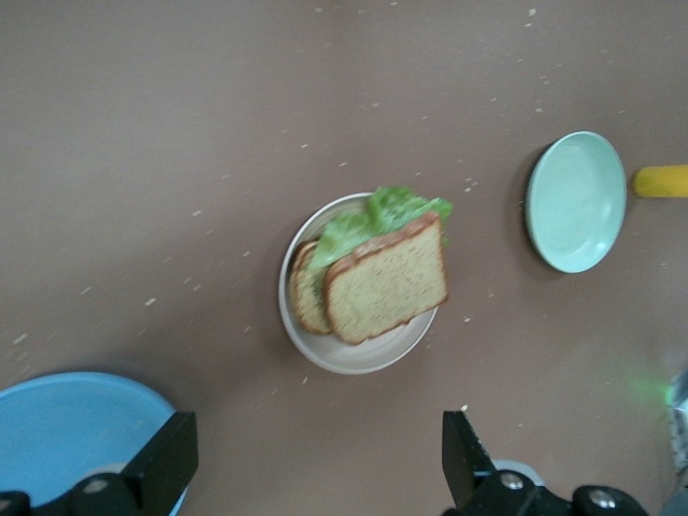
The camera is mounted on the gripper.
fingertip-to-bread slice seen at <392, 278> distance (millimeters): 284
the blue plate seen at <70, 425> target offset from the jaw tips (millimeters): 235 left, 99 down and 192 forward
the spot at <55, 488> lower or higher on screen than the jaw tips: lower
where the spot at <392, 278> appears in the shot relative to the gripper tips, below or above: above
